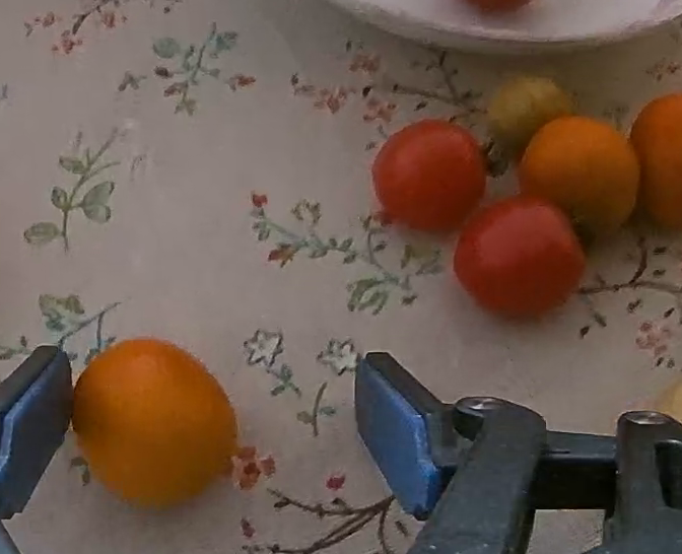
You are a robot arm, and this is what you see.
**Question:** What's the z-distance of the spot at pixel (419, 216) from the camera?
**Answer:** About 18.9cm.

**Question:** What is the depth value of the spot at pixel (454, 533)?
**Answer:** About 7.6cm.

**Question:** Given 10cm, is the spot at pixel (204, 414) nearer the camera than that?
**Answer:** No.

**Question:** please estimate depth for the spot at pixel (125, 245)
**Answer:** About 19.4cm.

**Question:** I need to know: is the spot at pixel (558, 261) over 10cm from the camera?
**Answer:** Yes.

